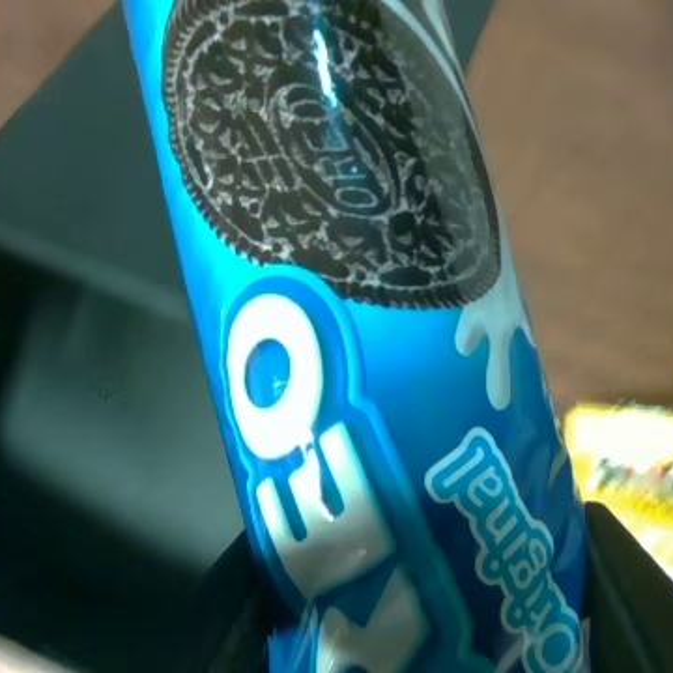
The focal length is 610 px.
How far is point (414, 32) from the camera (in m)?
0.073
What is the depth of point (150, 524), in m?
0.363
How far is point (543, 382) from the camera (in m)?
0.077
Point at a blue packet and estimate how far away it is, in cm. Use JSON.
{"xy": [399, 457], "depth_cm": 6.5}
